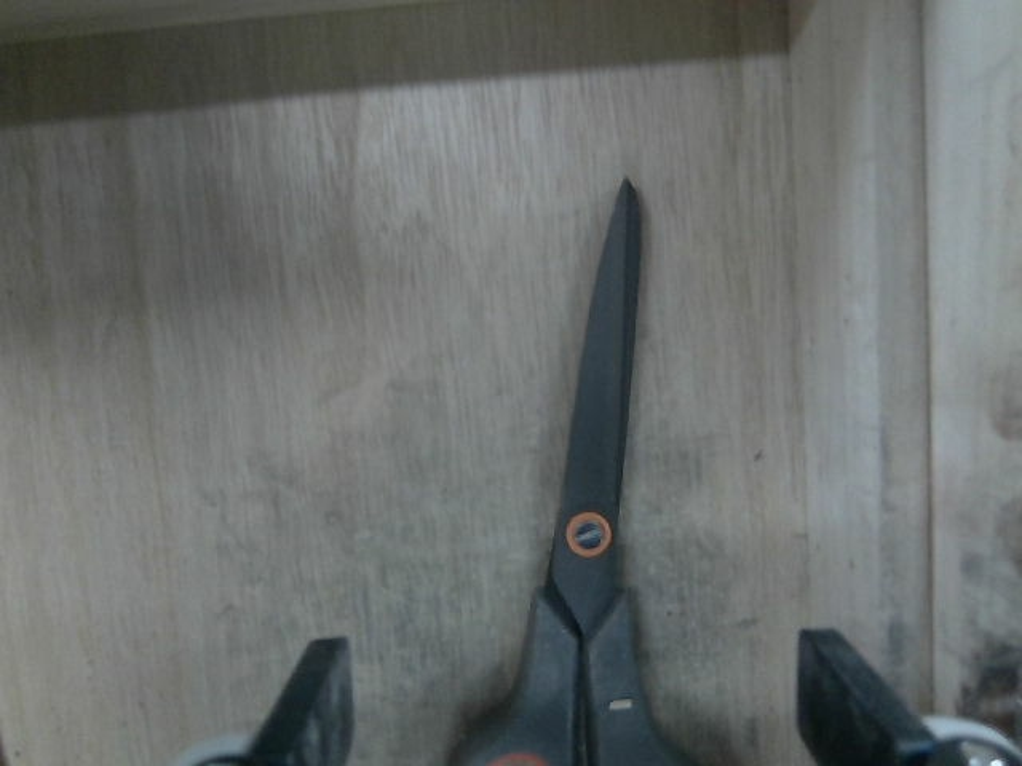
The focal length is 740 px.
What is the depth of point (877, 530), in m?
0.14
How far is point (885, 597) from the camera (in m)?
0.14
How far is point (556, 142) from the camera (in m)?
0.17
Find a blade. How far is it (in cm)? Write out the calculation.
Pixel: (583, 559)
Endpoints: (579, 626), (607, 234)
Apparent span = √((607 − 579)² + (626 − 234)²) = 393 px
Physical span ≈ 9.1 cm
Depth = focal length × physical span ÷ apparent span = 740 × 9.1 ÷ 393 = 17.1 cm
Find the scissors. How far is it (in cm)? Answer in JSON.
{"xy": [577, 710], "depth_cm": 17.6}
